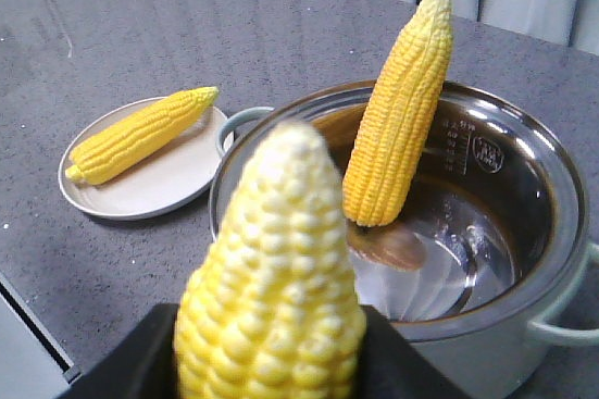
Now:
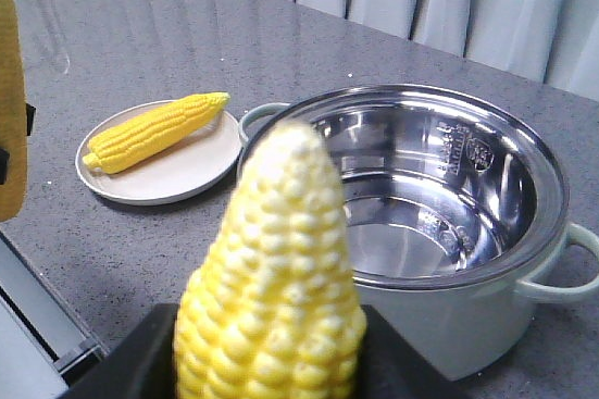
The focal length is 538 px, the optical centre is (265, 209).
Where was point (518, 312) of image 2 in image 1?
[532, 351]
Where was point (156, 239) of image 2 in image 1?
[144, 257]
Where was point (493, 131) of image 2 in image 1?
[503, 130]
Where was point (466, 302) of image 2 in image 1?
[469, 351]
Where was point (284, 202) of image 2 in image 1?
moved
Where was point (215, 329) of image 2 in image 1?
moved
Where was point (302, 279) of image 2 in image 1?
moved
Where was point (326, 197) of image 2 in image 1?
moved
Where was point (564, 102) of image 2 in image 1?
[592, 68]
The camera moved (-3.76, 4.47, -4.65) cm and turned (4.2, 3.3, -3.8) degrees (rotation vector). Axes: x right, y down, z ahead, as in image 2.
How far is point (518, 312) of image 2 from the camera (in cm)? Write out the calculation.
Match in image 1: (532, 351)
Lens distortion: small
Corrected for the turn = (532, 351) rotated by (-4.2, -3.3, 3.8) degrees = (489, 406)
Disparity in y = 406 − 312 = 94 px
Pixels from centre = 406 − 209 = 197 px
Depth = (focal length × move down − pixels from centre × move ahead) / disparity = (538 × 4.47 − 197 × (-4.65)) / 94 = (2404.86 − (-916.05)) / 94 = 3320.91 / 94 = 35.3 cm
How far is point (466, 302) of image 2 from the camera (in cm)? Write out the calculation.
Match in image 1: (469, 351)
Lens distortion: small
Corrected for the turn = (469, 351) rotated by (-4.2, -3.3, 3.8) degrees = (427, 403)
Disparity in y = 403 − 302 = 101 px
Pixels from centre = 403 − 209 = 194 px
Depth = (focal length × move down − pixels from centre × move ahead) / disparity = (538 × 4.47 − 194 × (-4.65)) / 101 = (2404.86 − (-902.1)) / 101 = 3306.96 / 101 = 32.7 cm
